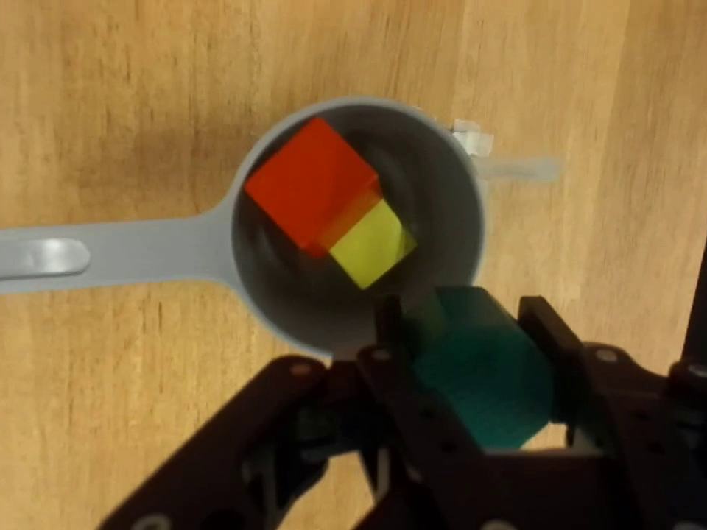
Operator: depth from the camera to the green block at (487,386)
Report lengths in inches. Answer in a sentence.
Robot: The camera is separated from the green block at (487,386) by 5.3 in.
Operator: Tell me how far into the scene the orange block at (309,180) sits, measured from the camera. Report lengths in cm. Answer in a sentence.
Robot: The orange block at (309,180) lies at roughly 16.3 cm from the camera.
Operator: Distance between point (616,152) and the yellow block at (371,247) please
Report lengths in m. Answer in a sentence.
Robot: The real-world distance between point (616,152) and the yellow block at (371,247) is approximately 0.135 m.
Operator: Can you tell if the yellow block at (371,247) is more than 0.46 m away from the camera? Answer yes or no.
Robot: No
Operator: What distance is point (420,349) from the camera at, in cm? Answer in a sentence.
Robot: The range from the camera to point (420,349) is 13.9 cm.
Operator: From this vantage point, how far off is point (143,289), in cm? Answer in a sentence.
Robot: Seen from the camera, point (143,289) lies at a depth of 22.0 cm.
